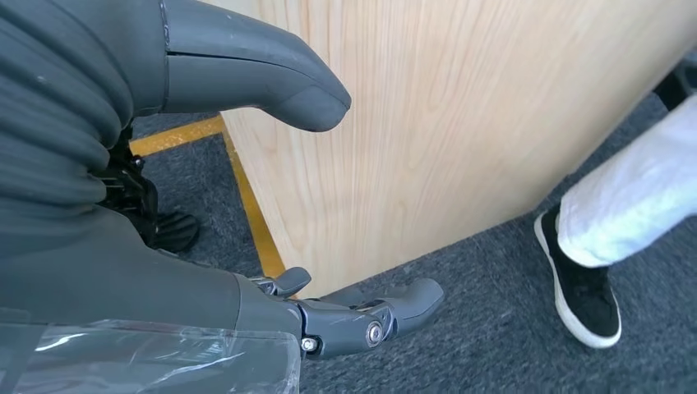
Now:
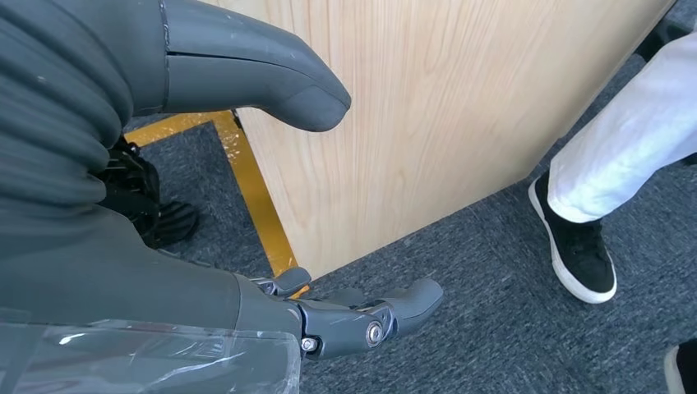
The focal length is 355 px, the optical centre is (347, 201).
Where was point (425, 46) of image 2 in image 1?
[430, 83]
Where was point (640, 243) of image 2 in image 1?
[648, 287]
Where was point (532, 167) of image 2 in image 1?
[539, 200]
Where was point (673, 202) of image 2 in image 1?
[684, 246]
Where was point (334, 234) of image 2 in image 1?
[332, 258]
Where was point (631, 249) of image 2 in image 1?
[639, 293]
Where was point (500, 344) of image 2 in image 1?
[495, 383]
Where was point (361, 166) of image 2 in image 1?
[360, 194]
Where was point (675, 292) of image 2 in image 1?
[683, 342]
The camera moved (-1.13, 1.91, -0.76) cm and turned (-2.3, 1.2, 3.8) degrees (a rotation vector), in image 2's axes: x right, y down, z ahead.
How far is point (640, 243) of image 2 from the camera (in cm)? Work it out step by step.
Same point in image 1: (648, 287)
Lens distortion: small
Corrected for the turn = (648, 287) rotated by (2.3, -1.2, -3.8) degrees = (638, 251)
Shift in y = 251 - 243 = 8 px, too small to triangulate
Depth by eye ≈ 82.1 cm
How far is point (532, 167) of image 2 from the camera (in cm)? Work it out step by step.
Same point in image 1: (539, 200)
Lens distortion: small
Corrected for the turn = (539, 200) rotated by (2.3, -1.2, -3.8) degrees = (529, 173)
Shift in y = 173 - 167 = 6 px, too small to triangulate
Depth by eye ≈ 84.9 cm
